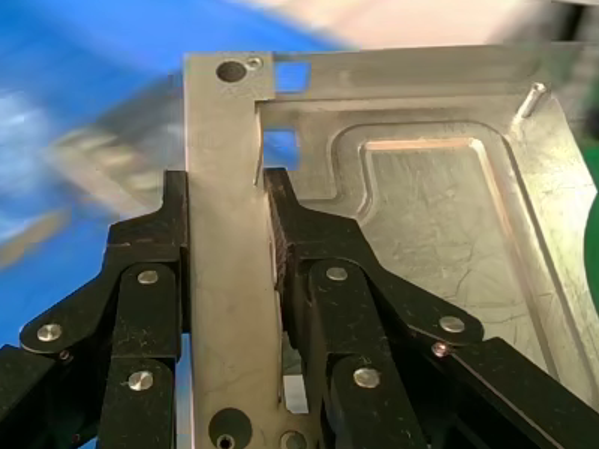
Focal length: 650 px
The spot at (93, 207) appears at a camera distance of 0.306m.
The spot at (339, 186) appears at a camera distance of 0.182m.
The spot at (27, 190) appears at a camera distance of 0.308m.
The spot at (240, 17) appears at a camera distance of 0.324m.
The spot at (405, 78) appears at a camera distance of 0.192m.
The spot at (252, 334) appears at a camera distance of 0.143m.
